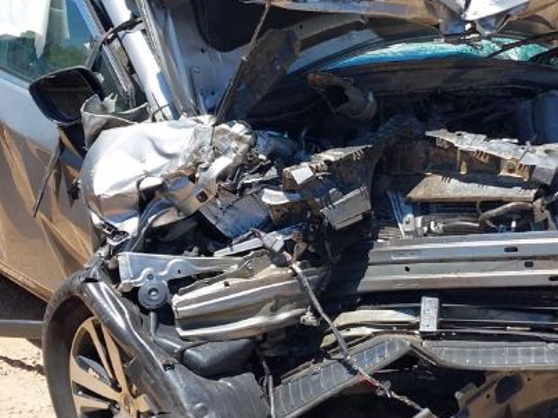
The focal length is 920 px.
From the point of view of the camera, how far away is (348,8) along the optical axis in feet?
9.45

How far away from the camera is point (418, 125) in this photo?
126 inches

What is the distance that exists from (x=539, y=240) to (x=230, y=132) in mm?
1004

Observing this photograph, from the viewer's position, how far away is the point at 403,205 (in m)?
3.10

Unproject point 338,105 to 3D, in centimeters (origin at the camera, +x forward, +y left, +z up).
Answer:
(327, -21, 37)

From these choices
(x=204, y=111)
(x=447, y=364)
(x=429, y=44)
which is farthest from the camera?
(x=429, y=44)

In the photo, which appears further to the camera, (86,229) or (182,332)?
(86,229)

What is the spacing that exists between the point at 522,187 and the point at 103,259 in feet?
4.43

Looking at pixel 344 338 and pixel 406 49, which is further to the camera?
pixel 406 49

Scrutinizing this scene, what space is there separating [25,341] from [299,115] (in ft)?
6.33

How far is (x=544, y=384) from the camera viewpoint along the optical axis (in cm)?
289

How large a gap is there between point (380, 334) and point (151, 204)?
820 millimetres

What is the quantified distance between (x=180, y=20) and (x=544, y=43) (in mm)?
1682

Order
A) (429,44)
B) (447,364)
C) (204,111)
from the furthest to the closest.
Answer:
(429,44) > (204,111) > (447,364)

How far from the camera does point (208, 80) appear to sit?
3.19 meters

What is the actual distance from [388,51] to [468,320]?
4.22ft

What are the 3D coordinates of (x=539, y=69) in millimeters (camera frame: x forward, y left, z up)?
(3841, -1108, 593)

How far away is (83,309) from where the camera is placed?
311 centimetres

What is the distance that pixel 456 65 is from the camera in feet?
11.8

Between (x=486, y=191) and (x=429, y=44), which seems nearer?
(x=486, y=191)

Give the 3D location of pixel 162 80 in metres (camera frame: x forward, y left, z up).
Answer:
(3.23, 0.40, 0.45)

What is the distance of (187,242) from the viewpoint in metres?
2.95

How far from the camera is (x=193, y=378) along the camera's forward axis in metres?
2.67
